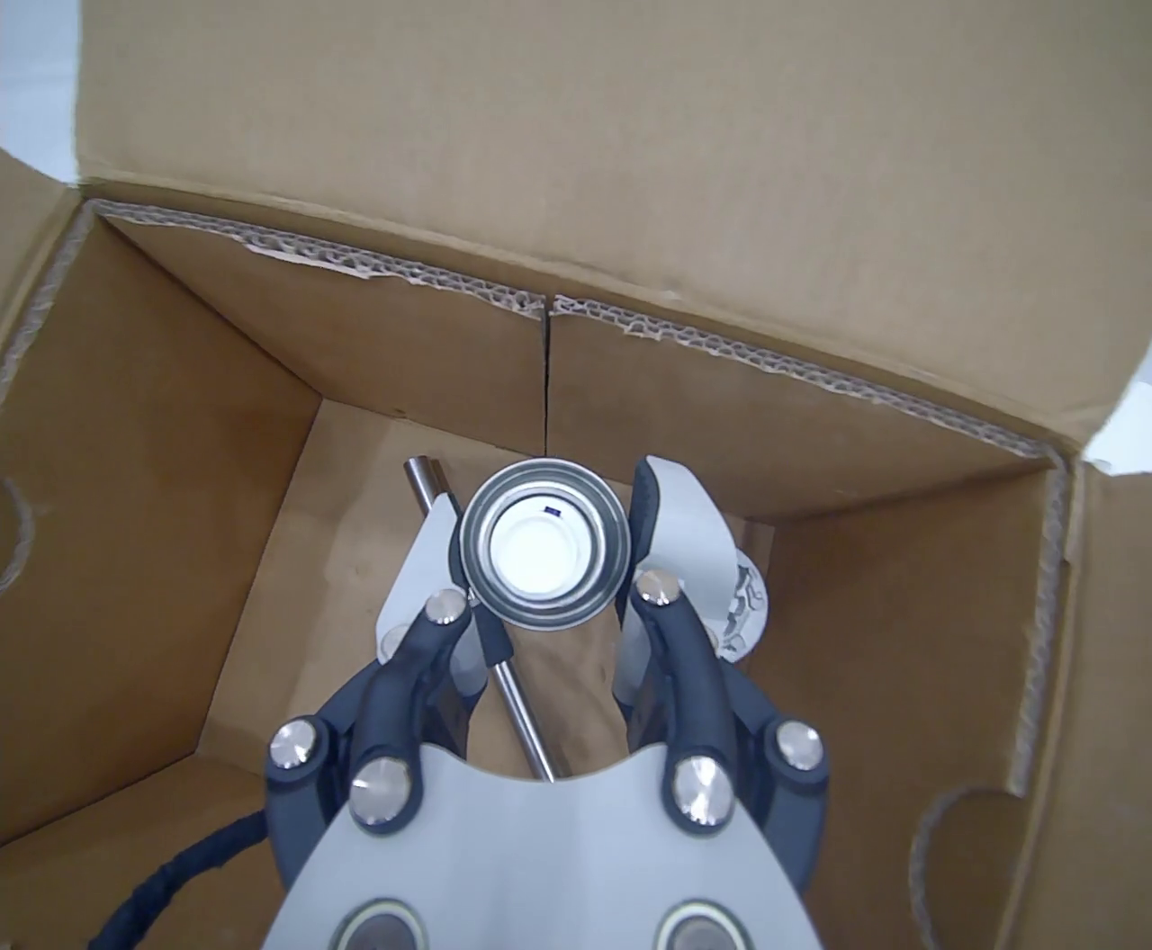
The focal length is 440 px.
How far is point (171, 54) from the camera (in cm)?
9.2
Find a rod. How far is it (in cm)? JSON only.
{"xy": [421, 470], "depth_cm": 24.4}
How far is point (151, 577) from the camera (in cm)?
18.0
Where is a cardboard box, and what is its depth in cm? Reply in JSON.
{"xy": [830, 262], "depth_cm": 9.4}
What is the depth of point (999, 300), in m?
0.091
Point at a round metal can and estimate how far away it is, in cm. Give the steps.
Pixel: (545, 545)
Edges: (544, 458), (544, 630)
Apparent size = 630 − 458 = 172 px
Real size ≈ 4.0 cm
Distance from the camera = focal length × real size / apparent size = 440 × 4.0 / 172 = 10.2 cm
